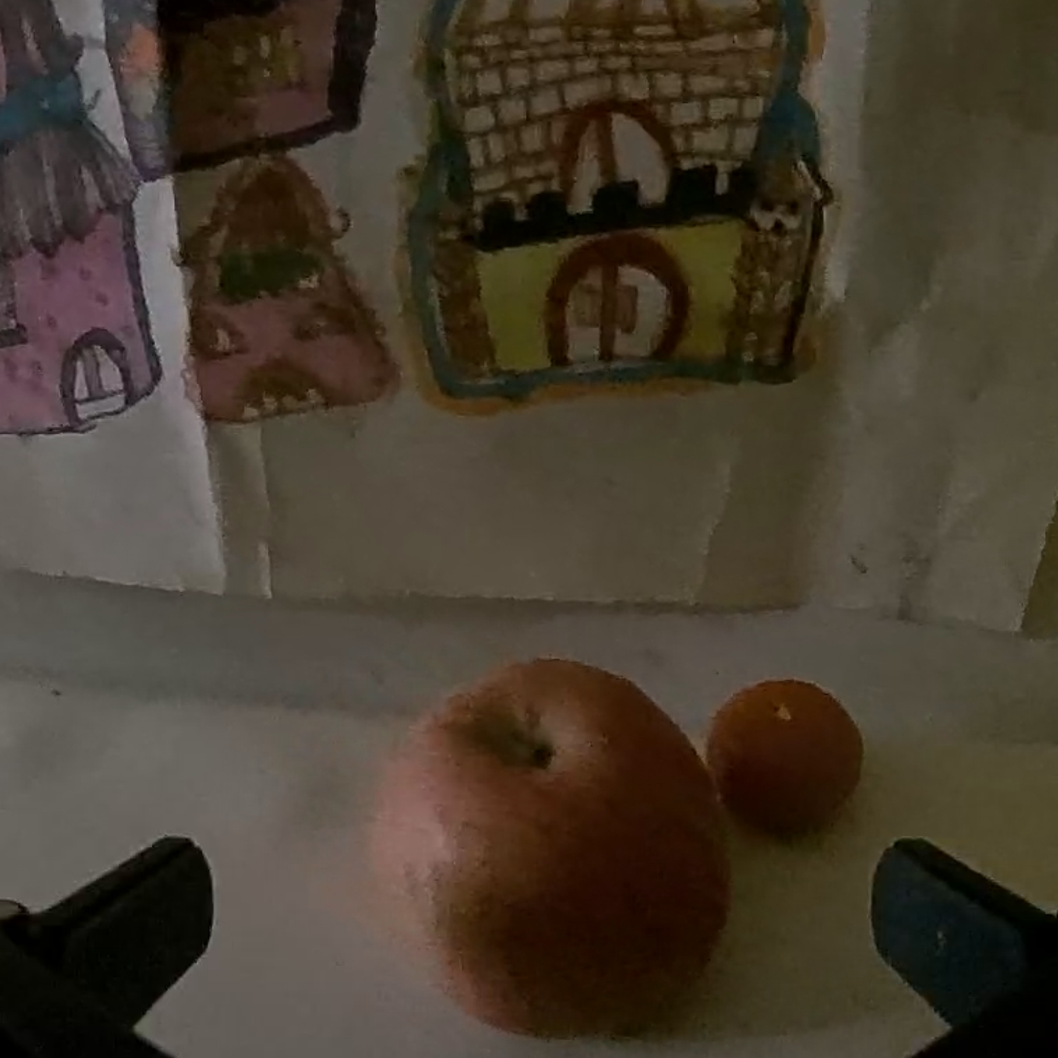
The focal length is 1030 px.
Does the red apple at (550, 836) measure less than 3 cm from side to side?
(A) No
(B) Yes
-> A
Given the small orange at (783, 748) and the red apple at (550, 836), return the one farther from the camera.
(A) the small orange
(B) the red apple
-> A
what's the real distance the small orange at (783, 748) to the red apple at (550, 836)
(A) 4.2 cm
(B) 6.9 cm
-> B
